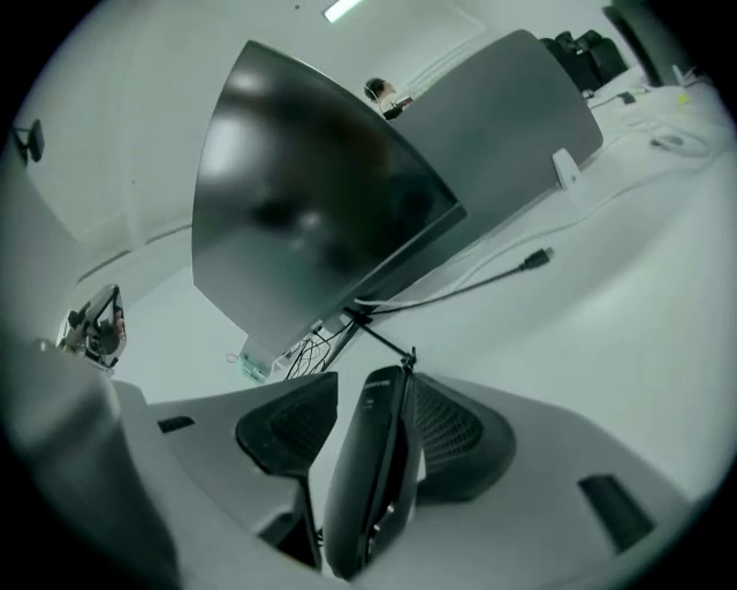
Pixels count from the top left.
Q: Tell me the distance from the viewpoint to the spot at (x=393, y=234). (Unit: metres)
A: 0.220 metres
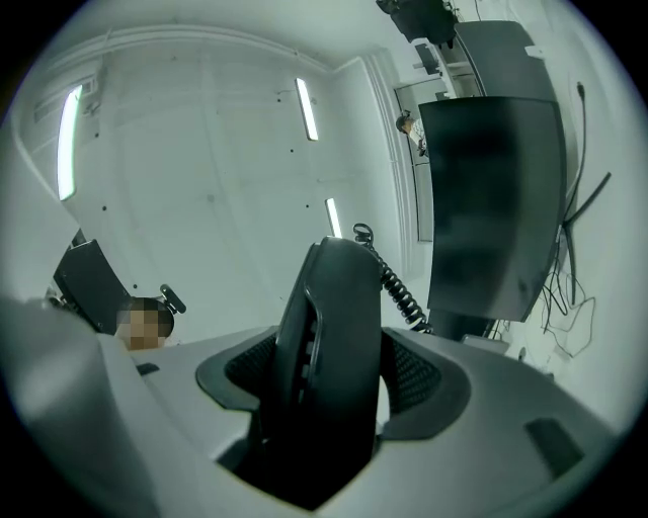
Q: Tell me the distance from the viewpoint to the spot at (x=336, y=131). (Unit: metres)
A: 2.872 metres
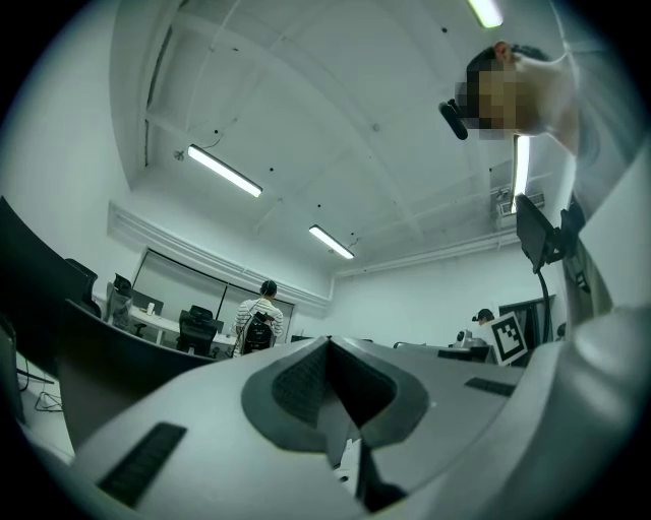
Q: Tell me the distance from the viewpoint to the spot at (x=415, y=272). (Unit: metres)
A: 3.101 metres
